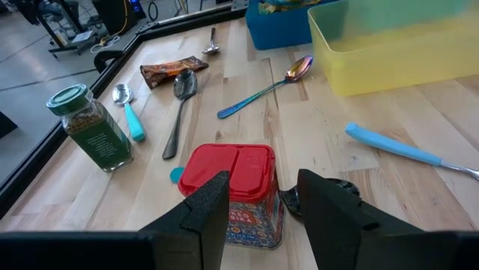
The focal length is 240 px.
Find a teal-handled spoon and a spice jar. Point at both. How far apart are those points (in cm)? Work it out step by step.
Teal-handled spoon: pixel (298, 70), depth ≈ 37.2 cm
Spice jar: pixel (90, 126), depth ≈ 27.7 cm
Gap in the image plane ≈ 27.6 cm
Depth gap = 37.2 − 27.7 = 9.5 cm
Straight-line distance = √(gap in the image plane² + depth gap²) = √(27.6² + 9.5²) = 29.2 cm
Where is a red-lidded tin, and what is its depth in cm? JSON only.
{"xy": [257, 208], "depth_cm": 15.8}
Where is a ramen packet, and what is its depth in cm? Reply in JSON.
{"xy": [155, 72], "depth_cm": 45.2}
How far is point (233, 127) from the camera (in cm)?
33.0
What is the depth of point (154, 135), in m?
0.36
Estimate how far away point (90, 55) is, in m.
3.76
